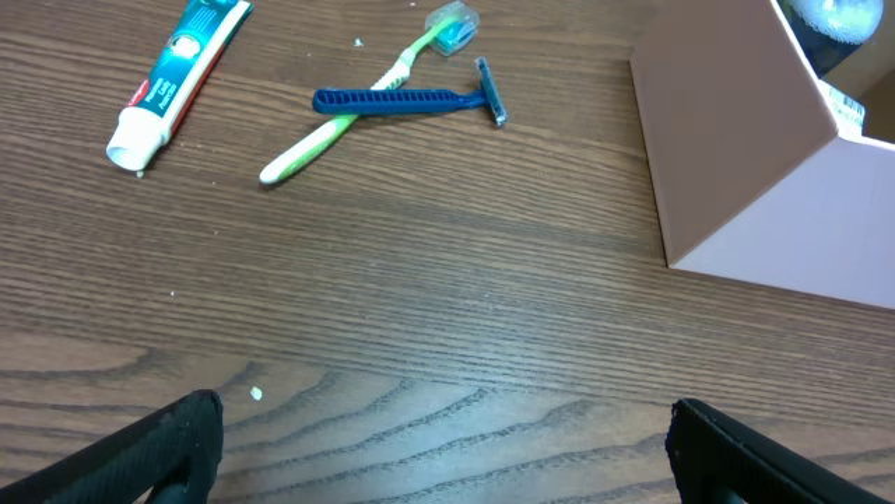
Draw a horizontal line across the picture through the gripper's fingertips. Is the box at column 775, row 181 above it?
Yes.
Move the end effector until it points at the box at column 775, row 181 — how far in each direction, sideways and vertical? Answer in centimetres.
Just 13.4 cm right and 1.8 cm up.
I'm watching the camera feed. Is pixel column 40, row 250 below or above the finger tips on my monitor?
Pixel column 40, row 250 appears above the finger tips in the image.
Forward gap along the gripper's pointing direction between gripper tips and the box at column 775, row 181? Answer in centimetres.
I'd say 10.8 cm.
